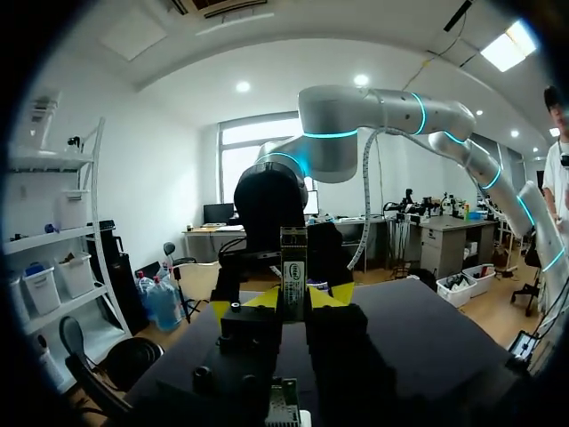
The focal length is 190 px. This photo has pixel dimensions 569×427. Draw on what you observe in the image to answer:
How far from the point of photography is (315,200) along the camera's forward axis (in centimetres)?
262.4

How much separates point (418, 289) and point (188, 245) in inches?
110.42

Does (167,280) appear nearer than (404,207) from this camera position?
Yes

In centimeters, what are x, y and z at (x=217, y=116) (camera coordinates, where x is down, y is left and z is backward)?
(-170.1, 127.1, -262.4)

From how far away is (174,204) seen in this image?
7.566 ft

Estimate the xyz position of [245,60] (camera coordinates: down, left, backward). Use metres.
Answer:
(-1.665, 0.503, -1.423)

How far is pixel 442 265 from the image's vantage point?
1.353 metres

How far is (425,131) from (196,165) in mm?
3281

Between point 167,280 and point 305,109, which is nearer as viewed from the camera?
point 305,109

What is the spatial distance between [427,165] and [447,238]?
1.667 meters

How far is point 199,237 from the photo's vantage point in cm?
272.5

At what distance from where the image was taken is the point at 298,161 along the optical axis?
1.046ft

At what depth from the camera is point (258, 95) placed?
2.197 meters

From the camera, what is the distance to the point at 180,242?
2.396 metres

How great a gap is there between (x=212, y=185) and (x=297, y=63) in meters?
2.417

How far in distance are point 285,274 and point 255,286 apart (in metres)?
2.521

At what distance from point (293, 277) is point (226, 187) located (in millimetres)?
3334

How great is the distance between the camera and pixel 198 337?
32.3 centimetres

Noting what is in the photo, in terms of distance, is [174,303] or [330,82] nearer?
[174,303]

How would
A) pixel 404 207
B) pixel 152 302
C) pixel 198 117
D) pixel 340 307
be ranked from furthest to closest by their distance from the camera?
pixel 198 117 → pixel 404 207 → pixel 152 302 → pixel 340 307

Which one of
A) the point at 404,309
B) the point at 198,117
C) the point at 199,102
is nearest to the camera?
the point at 404,309

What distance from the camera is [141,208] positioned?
1675 millimetres

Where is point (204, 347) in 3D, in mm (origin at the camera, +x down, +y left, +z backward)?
(276, 189, -293)
